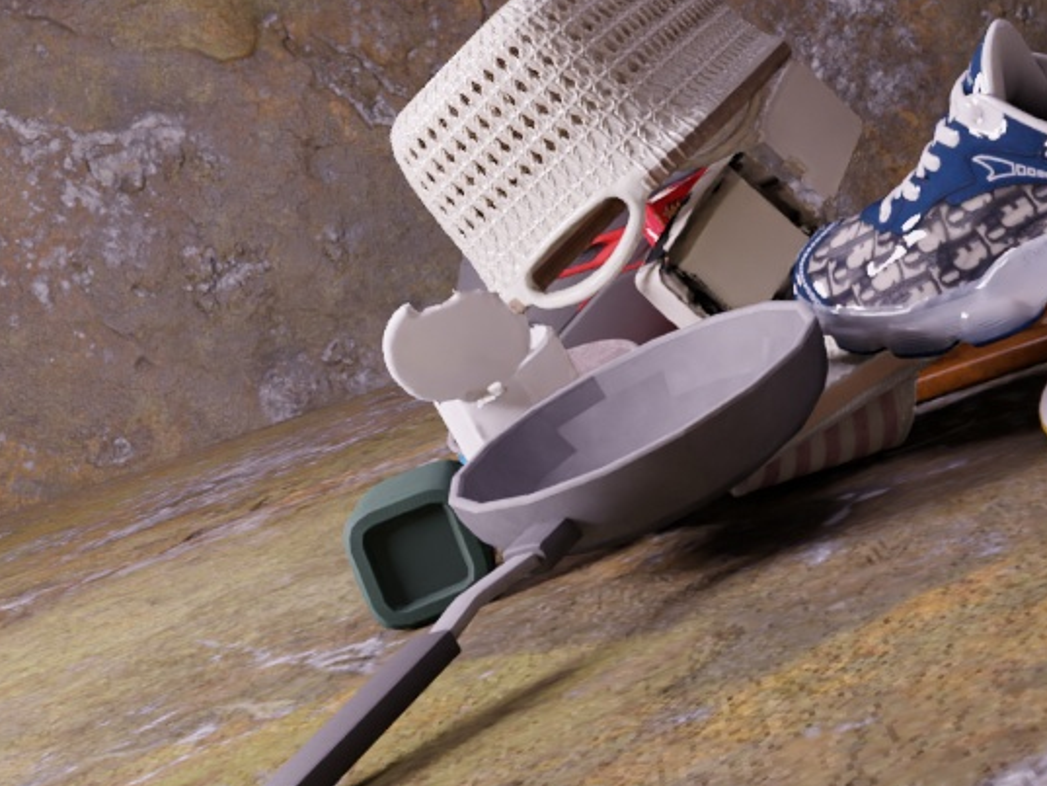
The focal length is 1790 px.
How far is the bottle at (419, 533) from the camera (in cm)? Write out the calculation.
Endpoints: (384, 479), (436, 620)
Physical size ≈ 7.3 cm
Size in the image = √((436 − 384)² + (620 − 479)²) = 150 px
Distance = focal length × physical size / size in the image = 1790 × 7.3 / 150 = 87.1 cm
